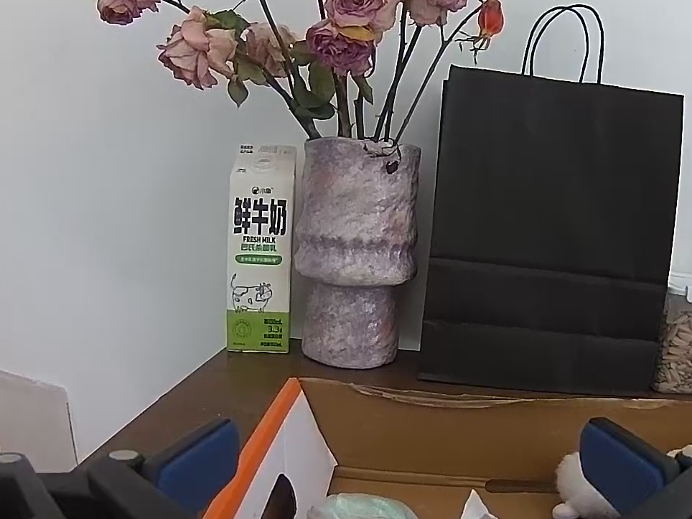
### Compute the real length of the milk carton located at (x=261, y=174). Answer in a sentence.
From one end to the other, the milk carton located at (x=261, y=174) is roughly 231 mm.

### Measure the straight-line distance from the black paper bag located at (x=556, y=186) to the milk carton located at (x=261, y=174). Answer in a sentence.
The actual distance between the black paper bag located at (x=556, y=186) and the milk carton located at (x=261, y=174) is close to 313 mm.

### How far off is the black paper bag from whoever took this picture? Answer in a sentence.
Seen from the camera, the black paper bag lies at a depth of 523 mm.

